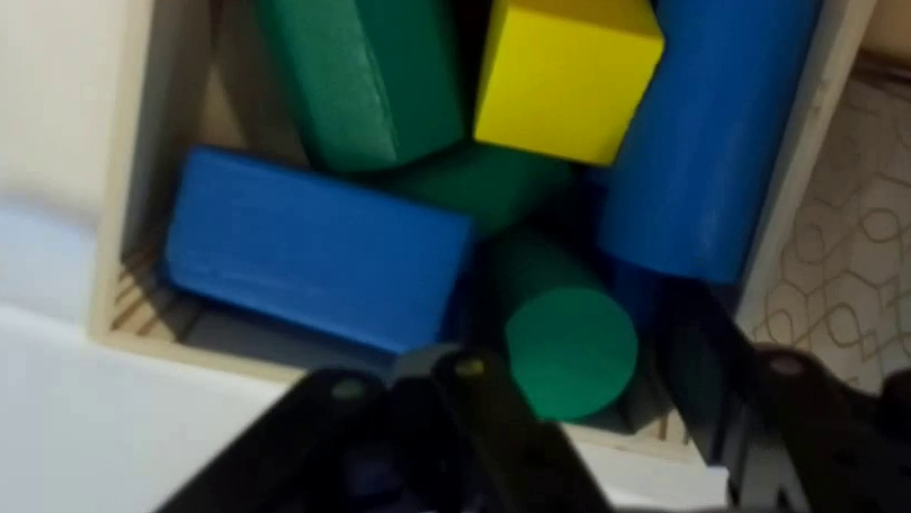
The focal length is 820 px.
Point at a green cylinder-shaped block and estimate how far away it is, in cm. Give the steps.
Position in the image: (572, 351)
Edges: (533, 231), (594, 413)
Span in pixels = √((594 − 533)² + (413 − 231)²) = 192 px
Real span ≈ 4.0 cm
Depth = focal length × real span ÷ span in pixels = 820 × 4.0 ÷ 192 = 17.1 cm
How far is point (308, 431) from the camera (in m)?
0.109
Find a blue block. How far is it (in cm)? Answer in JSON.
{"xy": [317, 250], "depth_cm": 15.9}
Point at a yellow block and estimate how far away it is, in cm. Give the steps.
Position in the image: (565, 59)
Edges: (487, 46), (651, 78)
Span in pixels = √((651 − 487)² + (78 − 46)²) = 167 px
Real span ≈ 3.2 cm
Depth = focal length × real span ÷ span in pixels = 820 × 3.2 ÷ 167 = 15.7 cm
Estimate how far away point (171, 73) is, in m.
0.163
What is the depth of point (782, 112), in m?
0.162
